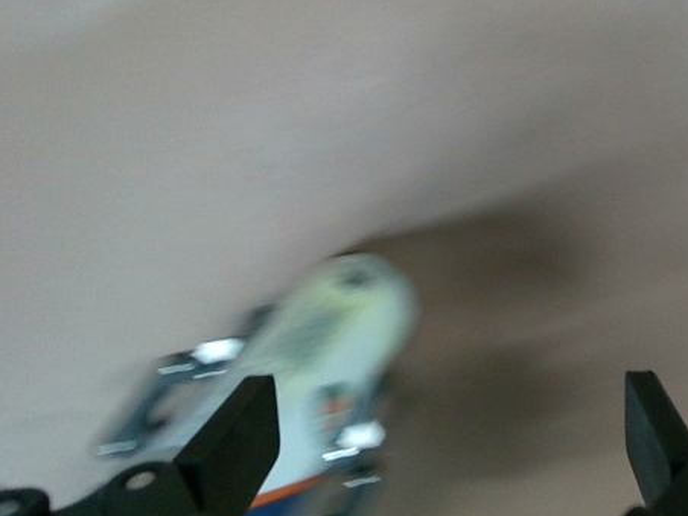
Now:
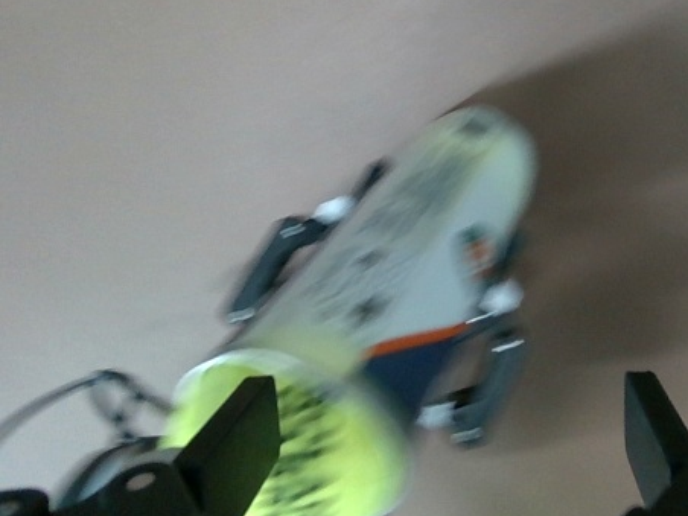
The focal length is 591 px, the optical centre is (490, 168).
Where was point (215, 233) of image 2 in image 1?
[84, 335]
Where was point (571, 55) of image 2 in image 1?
[400, 212]
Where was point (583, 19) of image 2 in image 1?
[409, 185]
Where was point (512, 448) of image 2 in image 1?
out of view
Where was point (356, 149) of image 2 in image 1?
[220, 271]
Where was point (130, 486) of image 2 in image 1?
on the gripper
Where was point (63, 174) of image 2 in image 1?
out of view
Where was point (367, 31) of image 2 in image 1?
[233, 174]
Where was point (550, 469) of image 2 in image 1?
out of view
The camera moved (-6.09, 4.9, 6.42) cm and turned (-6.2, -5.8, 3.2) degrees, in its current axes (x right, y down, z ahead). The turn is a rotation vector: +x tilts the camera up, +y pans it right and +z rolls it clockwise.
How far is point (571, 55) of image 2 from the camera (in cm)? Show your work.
In image 1: (400, 212)
Lens distortion: small
Without the rotation = (400, 212) rotated by (6.2, 5.8, -3.2) degrees = (461, 151)
Disparity in x = 461 − 571 = -110 px
Pixels from centre = 461 − 490 = -29 px
Depth = (focal length × move right − pixels from centre × move ahead) ÷ disparity = (591 × (-6.09) − (-29) × 6.42) ÷ (-110) = (-3599.19 − (-186.18)) ÷ (-110) = -3413.01 ÷ (-110) = 31.0 cm
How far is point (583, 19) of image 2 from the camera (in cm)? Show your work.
In image 1: (409, 185)
Lens distortion: small
Without the rotation = (409, 185) rotated by (6.2, 5.8, -3.2) degrees = (469, 124)
Disparity in x = 469 − 583 = -114 px
Pixels from centre = 469 − 490 = -21 px
Depth = (focal length × move right − pixels from centre × move ahead) ÷ disparity = (591 × (-6.09) − (-21) × 6.42) ÷ (-114) = (-3599.19 − (-134.82)) ÷ (-114) = -3464.37 ÷ (-114) = 30.4 cm
